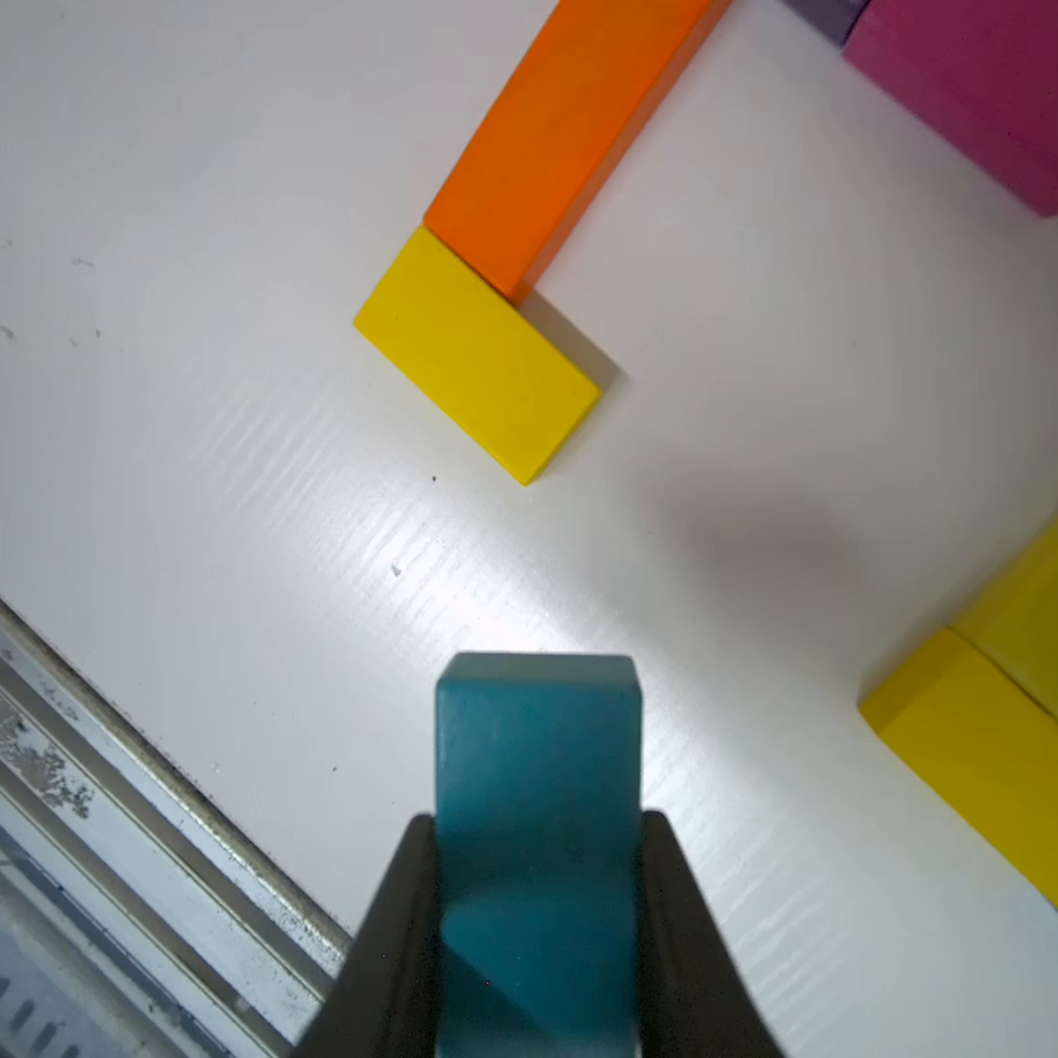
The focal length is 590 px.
To grasp the small flat yellow block at (480,353), what opening width is needed?
(A) 30 mm (B) 8 mm (C) 58 mm (D) 15 mm
A
wondering how long the small flat yellow block at (480,353) is
(A) 33 mm (B) 61 mm (C) 112 mm (D) 208 mm
B
How far is the teal rectangular block at (540,778) from me, looking through this camera?
(A) 30 mm (B) 81 mm (C) 50 mm
B
